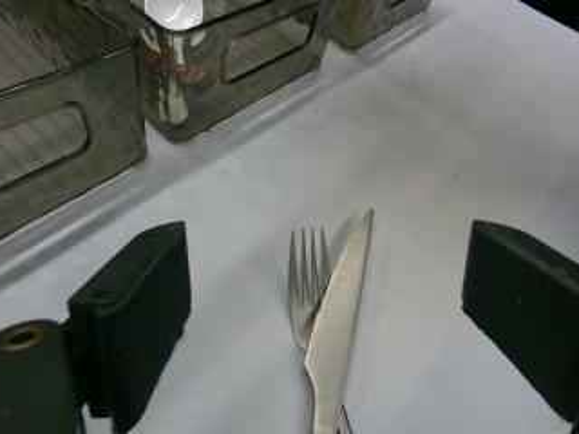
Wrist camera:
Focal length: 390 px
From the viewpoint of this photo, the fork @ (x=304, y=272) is 212 mm away.
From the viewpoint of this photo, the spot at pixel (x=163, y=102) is 220 mm away.
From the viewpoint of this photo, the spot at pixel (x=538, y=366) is 75 mm away.
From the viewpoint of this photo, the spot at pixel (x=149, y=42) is 194 mm away.
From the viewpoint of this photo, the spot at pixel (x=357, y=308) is 204 mm away.
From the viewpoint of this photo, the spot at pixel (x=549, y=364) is 73 mm away.
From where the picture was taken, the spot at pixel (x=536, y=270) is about 74 mm away.
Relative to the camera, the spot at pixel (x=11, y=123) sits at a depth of 152 mm.
